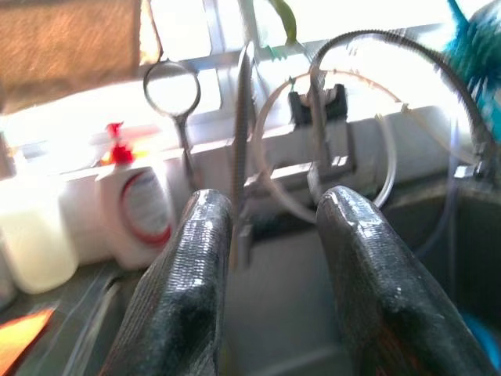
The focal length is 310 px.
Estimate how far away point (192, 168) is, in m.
0.450
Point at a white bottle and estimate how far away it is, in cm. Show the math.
Location: (136, 207)
Edges: (97, 202), (168, 187)
Size in pixels = √((168 - 97)² + (202 - 187)²) = 73 px
Actual size ≈ 9.0 cm
Depth = focal length × actual size / size in pixels = 310 × 9.0 / 73 = 38.2 cm
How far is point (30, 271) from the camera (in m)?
0.382
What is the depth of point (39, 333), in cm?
29.6
